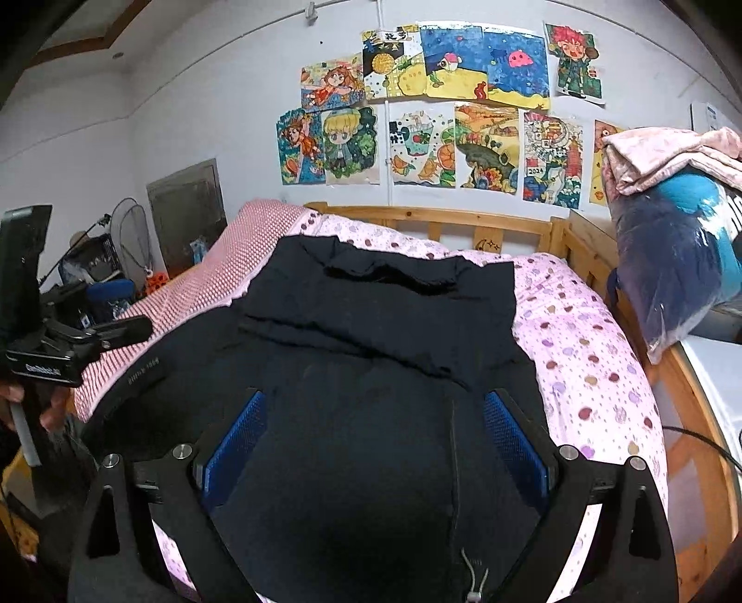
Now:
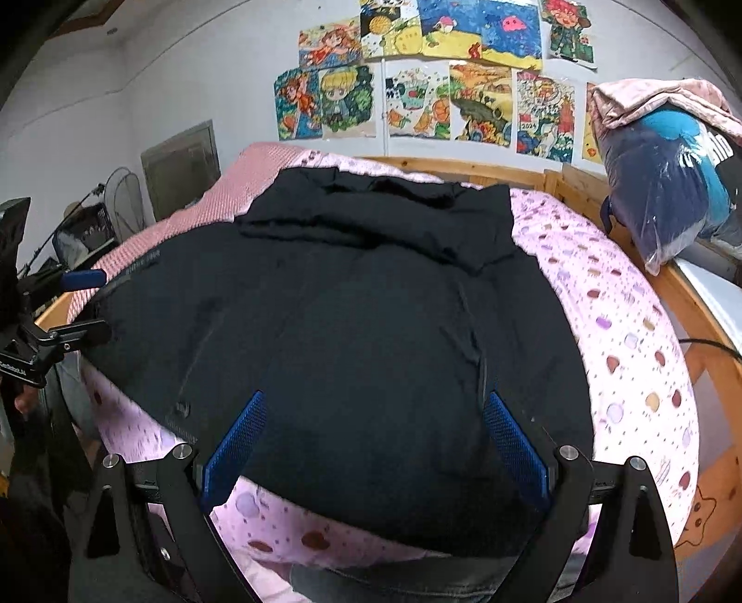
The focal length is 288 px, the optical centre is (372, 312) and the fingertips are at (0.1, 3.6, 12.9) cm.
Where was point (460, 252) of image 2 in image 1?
[456, 368]
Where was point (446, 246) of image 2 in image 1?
[442, 365]
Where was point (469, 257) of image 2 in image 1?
[464, 372]
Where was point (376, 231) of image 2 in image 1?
[372, 346]
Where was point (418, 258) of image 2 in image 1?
[413, 379]
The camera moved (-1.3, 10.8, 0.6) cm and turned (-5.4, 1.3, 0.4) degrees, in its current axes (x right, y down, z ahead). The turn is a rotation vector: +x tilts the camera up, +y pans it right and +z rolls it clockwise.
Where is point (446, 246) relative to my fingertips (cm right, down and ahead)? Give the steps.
In image 1: (442, 365)
Lens distortion: small
With the camera's turn undone = (442, 365) rotated by (5.4, -1.3, -0.4) degrees = (435, 337)
Parallax in y = 337 - 246 = 91 px
Pixels from centre = 337 - 312 = 25 px
Depth = (focal length * move down - pixels from centre * move ahead) / parallax = (288 * 10.8 - 25 * 0.6) / 91 = (3110.4 - 15) / 91 = 3095.4 / 91 = 34.0 cm
Right of the camera: about 9.1 cm
Down from the camera: about -8.1 cm
From the fingertips = (right, down, depth) - fingertips = (9.1, -8.1, 34.0) - (0.1, 3.6, 12.9) = (9.0, -11.7, 21.1) cm
Between the fingers? no
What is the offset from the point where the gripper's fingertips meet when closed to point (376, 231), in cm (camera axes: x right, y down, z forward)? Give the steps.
In image 1: (372, 346)
Lens distortion: small
With the camera's turn undone = (372, 346) rotated by (5.4, -1.3, -0.4) degrees = (366, 319)
Parallax in y = 319 - 231 = 88 px
Pixels from centre = 319 - 312 = 7 px
Depth = (focal length * move down - pixels from centre * move ahead) / parallax = (288 * 10.8 - 7 * 0.6) / 88 = (3110.4 - 4.2) / 88 = 3106.2 / 88 = 35.3 cm
Right of the camera: about 0.5 cm
Down from the camera: about -10.1 cm
From the fingertips = (right, down, depth) - fingertips = (0.5, -10.1, 35.3) - (0.1, 3.6, 12.9) = (0.4, -13.7, 22.4) cm
Between the fingers? no
